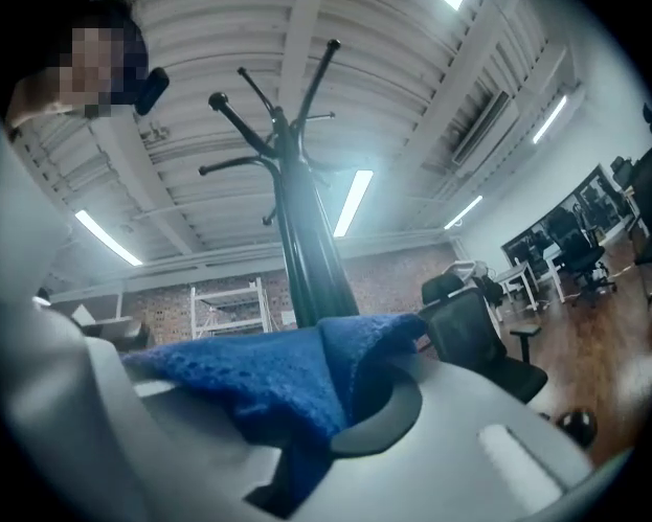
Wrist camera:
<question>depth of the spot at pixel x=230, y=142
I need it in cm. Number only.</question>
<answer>127.8</answer>
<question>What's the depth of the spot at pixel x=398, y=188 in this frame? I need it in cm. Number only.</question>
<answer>223.6</answer>
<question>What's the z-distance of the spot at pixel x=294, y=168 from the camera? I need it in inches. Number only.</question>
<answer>7.2</answer>
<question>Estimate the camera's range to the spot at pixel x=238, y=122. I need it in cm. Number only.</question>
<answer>12.6</answer>
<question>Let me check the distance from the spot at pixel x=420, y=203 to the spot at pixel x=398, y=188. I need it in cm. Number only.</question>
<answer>140.6</answer>
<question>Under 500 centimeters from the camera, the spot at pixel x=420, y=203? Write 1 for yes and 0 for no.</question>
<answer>1</answer>
